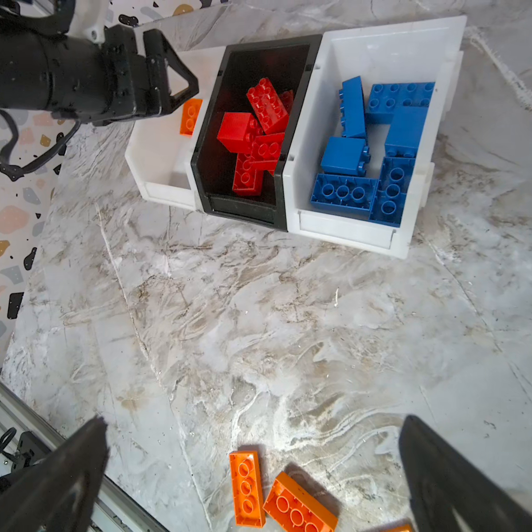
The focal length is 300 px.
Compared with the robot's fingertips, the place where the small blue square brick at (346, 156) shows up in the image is higher.
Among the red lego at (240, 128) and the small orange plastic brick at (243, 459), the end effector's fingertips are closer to the small orange plastic brick.
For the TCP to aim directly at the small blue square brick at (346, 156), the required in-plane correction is 0.10m to the right and 0.04m up.
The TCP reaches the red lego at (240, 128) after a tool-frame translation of 0.01m to the left, 0.06m up and 0.31m forward.
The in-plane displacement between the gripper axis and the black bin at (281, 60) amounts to 0.04m to the right and 0.13m up.
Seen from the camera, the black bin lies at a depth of 0.33m.
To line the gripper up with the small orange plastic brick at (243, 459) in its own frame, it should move 0.01m to the left and 0.24m down.
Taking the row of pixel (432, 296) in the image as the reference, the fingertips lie below it.
